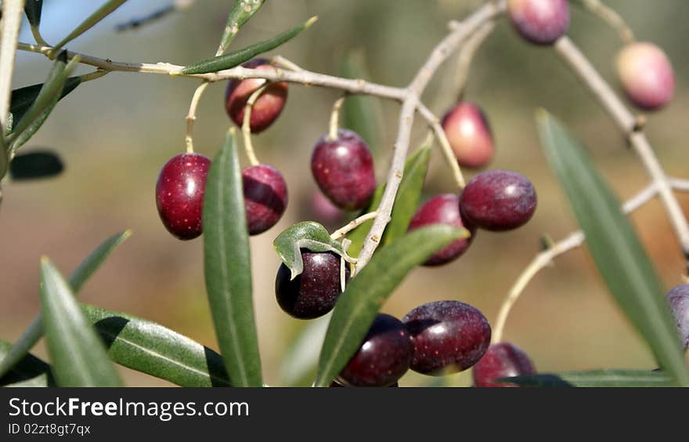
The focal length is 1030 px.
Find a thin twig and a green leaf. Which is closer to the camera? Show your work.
Thin twig: pixel (236, 74), depth ≈ 24.7 cm
Green leaf: pixel (230, 267), depth ≈ 20.1 cm
Comparison: 20.1 < 24.7
Closer: green leaf
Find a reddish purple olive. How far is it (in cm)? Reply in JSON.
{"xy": [446, 337], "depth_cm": 22.4}
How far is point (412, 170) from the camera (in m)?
0.31
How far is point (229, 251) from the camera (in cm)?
20.0
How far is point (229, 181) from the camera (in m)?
0.20
